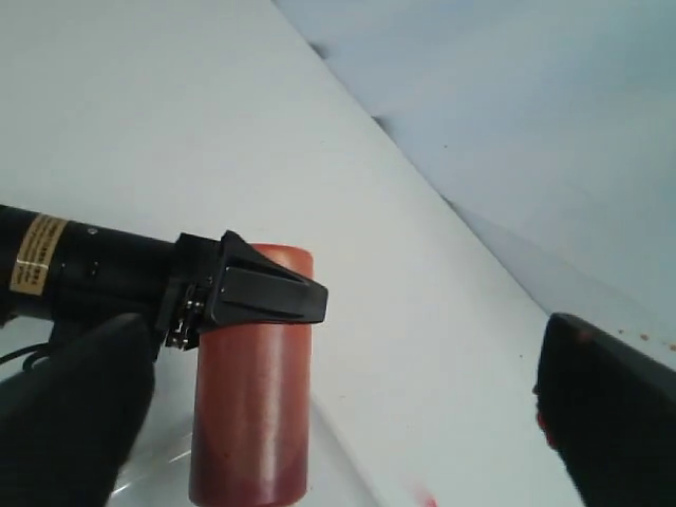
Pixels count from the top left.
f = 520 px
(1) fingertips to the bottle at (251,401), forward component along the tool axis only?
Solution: 14.3 cm
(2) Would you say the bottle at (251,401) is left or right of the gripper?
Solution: Left
